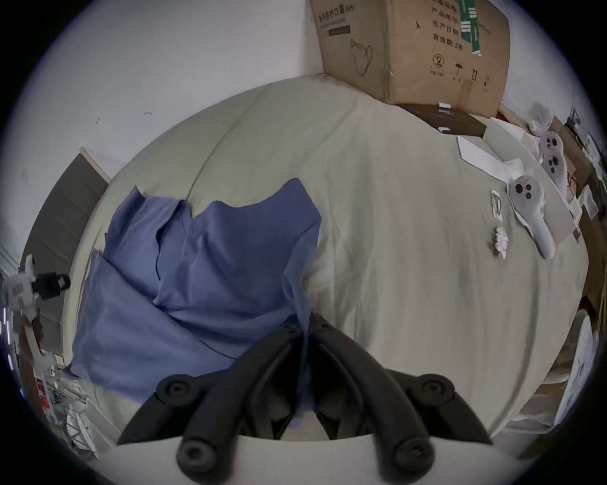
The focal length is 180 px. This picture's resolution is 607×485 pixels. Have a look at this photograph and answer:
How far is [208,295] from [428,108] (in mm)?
565

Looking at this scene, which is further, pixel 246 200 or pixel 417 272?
pixel 246 200

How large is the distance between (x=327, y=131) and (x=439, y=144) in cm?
19.2

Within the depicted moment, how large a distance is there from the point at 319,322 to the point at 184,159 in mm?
445

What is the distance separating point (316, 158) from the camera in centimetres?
22.5

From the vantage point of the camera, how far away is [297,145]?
251 mm

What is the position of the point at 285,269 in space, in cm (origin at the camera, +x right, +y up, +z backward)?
(-1.6, -2.3, -15.7)

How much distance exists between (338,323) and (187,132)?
703 millimetres

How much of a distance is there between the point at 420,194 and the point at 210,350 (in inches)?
10.55

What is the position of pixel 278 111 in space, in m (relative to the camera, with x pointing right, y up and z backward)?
(-0.061, 0.316, -0.353)

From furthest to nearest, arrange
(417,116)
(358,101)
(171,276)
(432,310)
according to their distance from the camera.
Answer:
1. (358,101)
2. (417,116)
3. (171,276)
4. (432,310)

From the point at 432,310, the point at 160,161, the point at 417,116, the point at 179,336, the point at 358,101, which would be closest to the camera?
the point at 432,310

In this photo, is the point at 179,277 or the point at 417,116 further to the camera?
the point at 417,116

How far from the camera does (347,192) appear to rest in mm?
187

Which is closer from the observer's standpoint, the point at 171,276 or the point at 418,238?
the point at 418,238

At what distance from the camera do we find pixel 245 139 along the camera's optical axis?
301 millimetres

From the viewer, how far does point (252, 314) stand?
0.145 m

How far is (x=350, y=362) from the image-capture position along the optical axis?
6.1 centimetres

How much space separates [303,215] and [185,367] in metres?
0.198

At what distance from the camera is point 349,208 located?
0.176 m

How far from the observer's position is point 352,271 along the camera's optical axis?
14.5 centimetres

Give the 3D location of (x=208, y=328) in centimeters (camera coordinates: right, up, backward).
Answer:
(-8.9, -8.1, -14.1)

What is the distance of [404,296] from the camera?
12.6 cm
